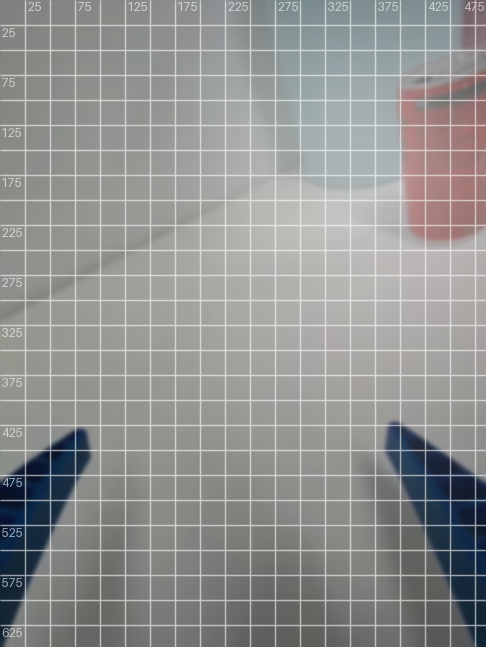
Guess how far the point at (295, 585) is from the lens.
Maybe 13.7 cm.
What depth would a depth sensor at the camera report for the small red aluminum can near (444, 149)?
22.8 cm or so.
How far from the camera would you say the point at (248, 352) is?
It's roughly 24.7 cm from the lens.
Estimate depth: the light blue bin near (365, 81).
Maybe 31.4 cm.
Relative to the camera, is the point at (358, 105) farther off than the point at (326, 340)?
Yes
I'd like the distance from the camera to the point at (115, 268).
The point at (115, 268) sits about 42.6 cm away.
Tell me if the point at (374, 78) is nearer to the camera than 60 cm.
Yes
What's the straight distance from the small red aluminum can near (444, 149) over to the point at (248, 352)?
Roughly 16.5 cm.
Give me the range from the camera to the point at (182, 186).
Depth: 43.6 cm.
